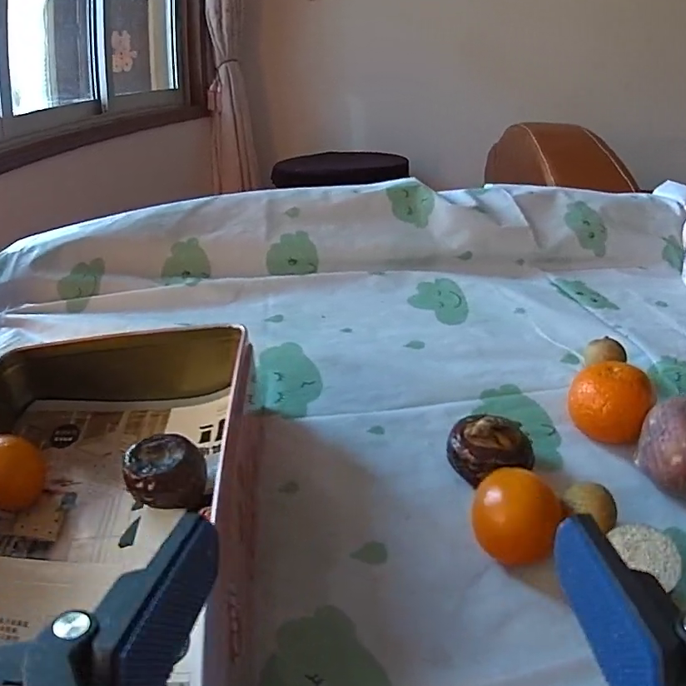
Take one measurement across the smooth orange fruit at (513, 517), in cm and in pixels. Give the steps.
Physical size ≈ 3.5 cm
Endpoints: (499, 561), (530, 471)
Size in pixels = sqrt((530 - 499)^2 + (561 - 471)^2) = 95 px
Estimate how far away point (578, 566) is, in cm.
9.6
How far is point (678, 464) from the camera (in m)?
0.19
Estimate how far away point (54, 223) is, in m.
1.23
